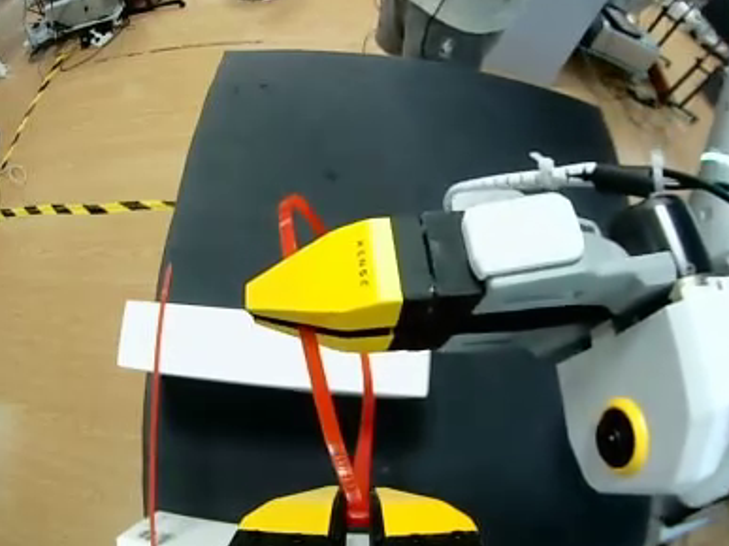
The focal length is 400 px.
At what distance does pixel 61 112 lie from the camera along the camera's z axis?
1.43 metres

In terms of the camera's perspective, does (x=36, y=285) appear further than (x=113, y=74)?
No

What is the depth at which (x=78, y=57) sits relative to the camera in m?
1.56

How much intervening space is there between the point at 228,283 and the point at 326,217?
0.465 ft

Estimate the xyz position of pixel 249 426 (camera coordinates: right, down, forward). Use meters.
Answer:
(-0.126, 0.165, 0.398)

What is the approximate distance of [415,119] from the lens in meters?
0.55

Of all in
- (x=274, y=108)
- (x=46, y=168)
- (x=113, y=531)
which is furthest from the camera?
(x=46, y=168)

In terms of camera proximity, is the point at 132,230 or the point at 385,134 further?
the point at 132,230

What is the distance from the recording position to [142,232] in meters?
1.27

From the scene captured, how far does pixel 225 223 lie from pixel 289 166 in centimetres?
11.2

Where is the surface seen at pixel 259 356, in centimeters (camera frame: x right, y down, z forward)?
(-8.8, 6.8, 31.7)

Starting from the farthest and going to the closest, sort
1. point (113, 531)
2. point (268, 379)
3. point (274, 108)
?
point (113, 531) → point (274, 108) → point (268, 379)

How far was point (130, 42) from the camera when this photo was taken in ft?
5.26

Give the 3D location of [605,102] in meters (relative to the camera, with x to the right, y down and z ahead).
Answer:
(1.340, -1.003, 1.807)

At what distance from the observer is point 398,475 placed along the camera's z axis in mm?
397

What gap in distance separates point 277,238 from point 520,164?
0.36 m

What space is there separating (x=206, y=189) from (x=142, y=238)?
3.181 feet

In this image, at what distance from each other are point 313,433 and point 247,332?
15.3 cm

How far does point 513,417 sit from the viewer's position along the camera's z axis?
42.9 centimetres

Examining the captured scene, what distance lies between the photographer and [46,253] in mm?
1204

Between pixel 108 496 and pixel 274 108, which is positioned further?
pixel 108 496

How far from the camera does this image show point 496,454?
412 mm

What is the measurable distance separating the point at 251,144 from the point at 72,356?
113.4 cm
